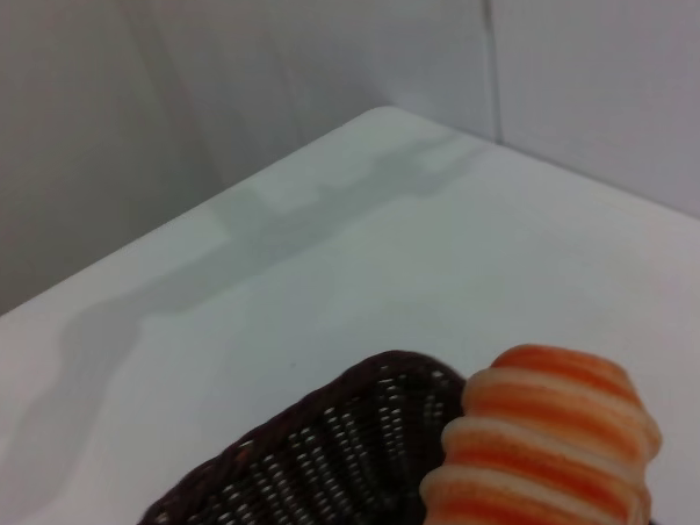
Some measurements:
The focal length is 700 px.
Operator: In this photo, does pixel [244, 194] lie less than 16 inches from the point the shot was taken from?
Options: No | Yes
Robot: No
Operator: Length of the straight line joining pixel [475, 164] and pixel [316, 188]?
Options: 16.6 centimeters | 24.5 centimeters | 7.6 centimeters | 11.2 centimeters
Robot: 16.6 centimeters
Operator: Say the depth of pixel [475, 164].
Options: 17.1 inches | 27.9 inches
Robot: 27.9 inches
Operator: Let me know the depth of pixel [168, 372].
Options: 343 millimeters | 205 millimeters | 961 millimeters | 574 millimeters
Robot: 574 millimeters
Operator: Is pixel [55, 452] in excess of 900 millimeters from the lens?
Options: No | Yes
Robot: No
